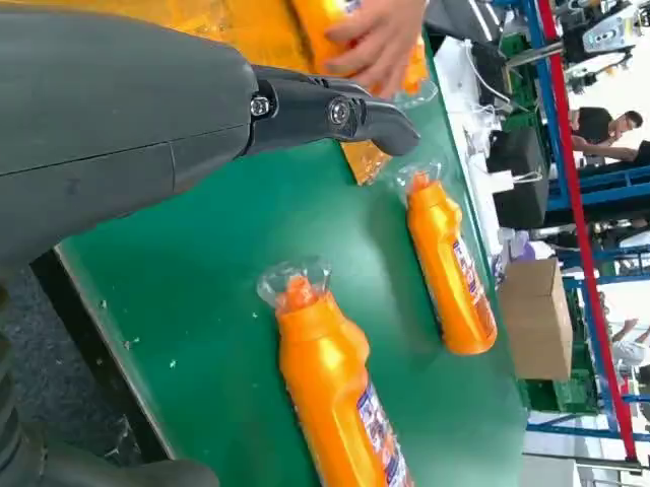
what is distance of the spot at <319, 294> to the camera
[meters]
Answer: 0.344
what is distance of the spot at <348, 385> to the camera
[meters]
Answer: 0.333
what is distance of the spot at <337, 415> to the camera
[meters]
Answer: 0.330
what is distance of the spot at <255, 305> to the camera
[meters]
Answer: 0.348
what is distance of the spot at <304, 331> to the camera
[meters]
Answer: 0.331
what is distance of the spot at <486, 57> to the camera
[meters]
Answer: 0.991
How much distance lies between the spot at <255, 305> and the spot at <319, 294>, point to point? [meters]
Answer: 0.052
